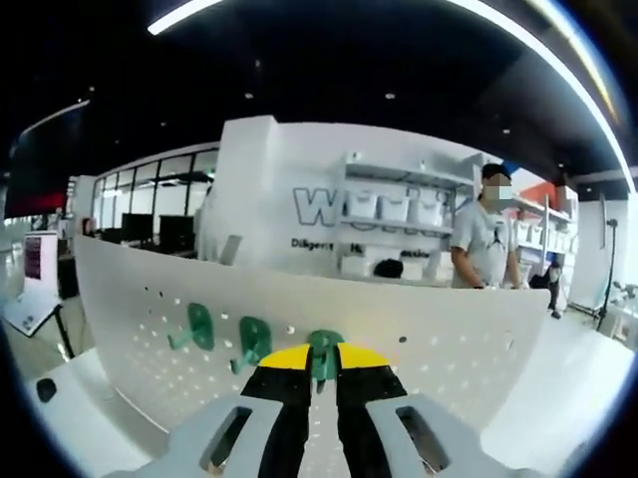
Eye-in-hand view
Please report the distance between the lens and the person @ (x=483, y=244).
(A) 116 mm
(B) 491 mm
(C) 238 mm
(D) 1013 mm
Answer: D
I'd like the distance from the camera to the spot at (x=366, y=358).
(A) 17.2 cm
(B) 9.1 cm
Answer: B
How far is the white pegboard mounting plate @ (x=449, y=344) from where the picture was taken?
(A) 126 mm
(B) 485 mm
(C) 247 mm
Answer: A
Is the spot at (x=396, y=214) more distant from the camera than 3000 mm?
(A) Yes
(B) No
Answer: B
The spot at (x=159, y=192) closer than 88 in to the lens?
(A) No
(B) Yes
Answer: A
